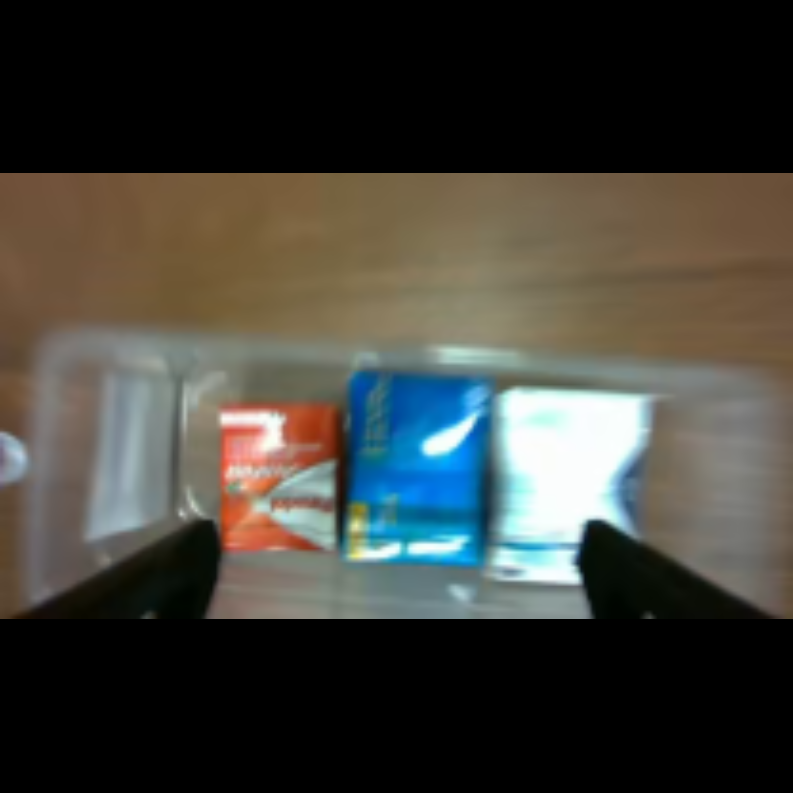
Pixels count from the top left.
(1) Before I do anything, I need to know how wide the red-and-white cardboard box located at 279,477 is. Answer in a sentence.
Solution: The red-and-white cardboard box located at 279,477 is roughly 6.6 cm across.
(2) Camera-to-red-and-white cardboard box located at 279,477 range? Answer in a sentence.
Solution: The photo places the red-and-white cardboard box located at 279,477 at a depth of 23.2 cm.
